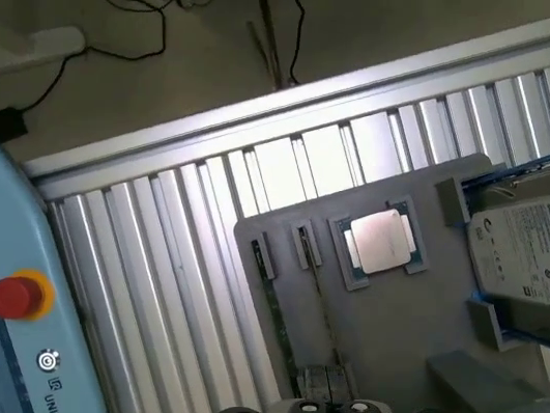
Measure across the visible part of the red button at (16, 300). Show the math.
Actual span ≈ 2.8 cm
Opposite edges: (16, 277), (16, 319)
Span in pixels = 319 - 277 = 42 px
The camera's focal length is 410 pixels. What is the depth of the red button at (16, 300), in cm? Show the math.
Depth = focal length · actual span / span in pixels = 410 · 2.8 / 42 = 27.3 cm
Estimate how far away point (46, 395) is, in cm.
29.5
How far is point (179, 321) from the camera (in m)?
0.333
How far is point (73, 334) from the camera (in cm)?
29.5
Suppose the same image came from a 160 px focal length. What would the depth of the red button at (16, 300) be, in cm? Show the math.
Depth = focal length · actual span / span in pixels = 160 · 2.8 / 42 = 10.7 cm
